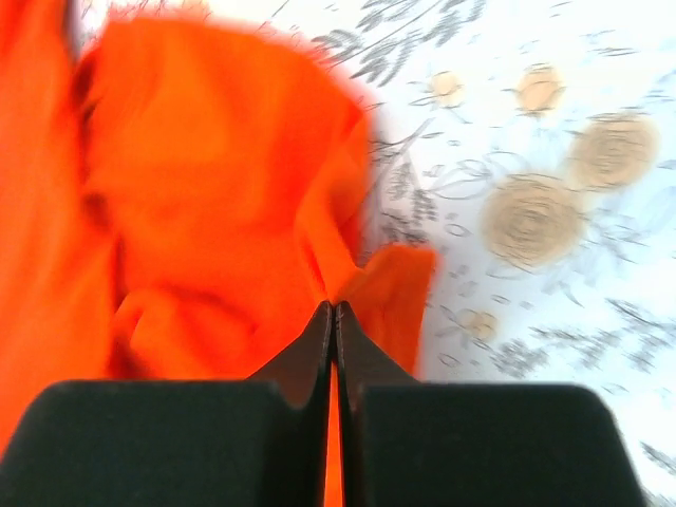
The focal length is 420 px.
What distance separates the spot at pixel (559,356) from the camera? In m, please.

It's about 0.184 m away.

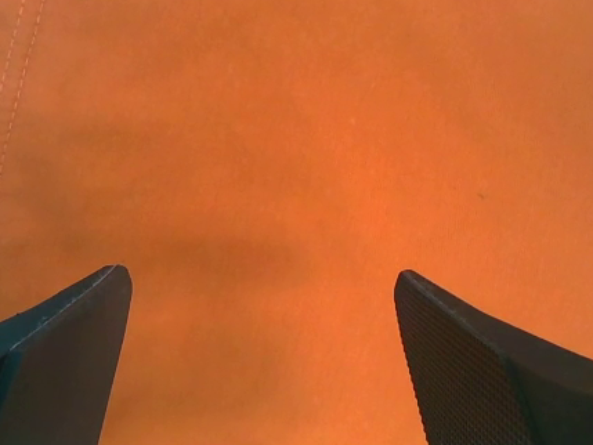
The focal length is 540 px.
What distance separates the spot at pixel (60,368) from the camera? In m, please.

It's about 0.100 m away.

